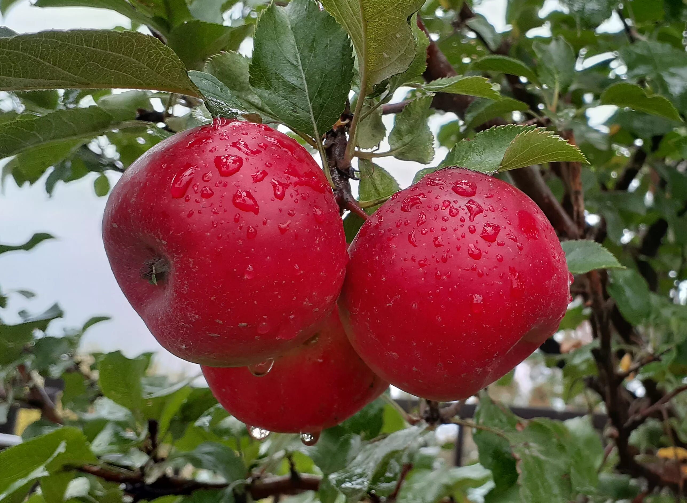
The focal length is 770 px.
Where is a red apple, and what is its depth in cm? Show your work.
Location: (226, 242)
Edges: (164, 141), (290, 348)
Size in pixels = √((290 - 164)² + (348 - 141)²) = 242 px
Real size ≈ 7.3 cm
Depth = focal length · real size / size in pixels = 770 · 7.3 / 242 = 23.2 cm
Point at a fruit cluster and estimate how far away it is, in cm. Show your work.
Location: (292, 266)
Edges: (106, 242), (560, 315)
Size in pixels = √((560 - 106)² + (315 - 242)²) = 460 px
Real size ≈ 14.6 cm
Depth = focal length · real size / size in pixels = 770 · 14.6 / 460 = 24.4 cm
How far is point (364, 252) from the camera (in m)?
0.26
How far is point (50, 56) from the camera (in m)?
0.23
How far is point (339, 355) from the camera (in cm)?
29.9
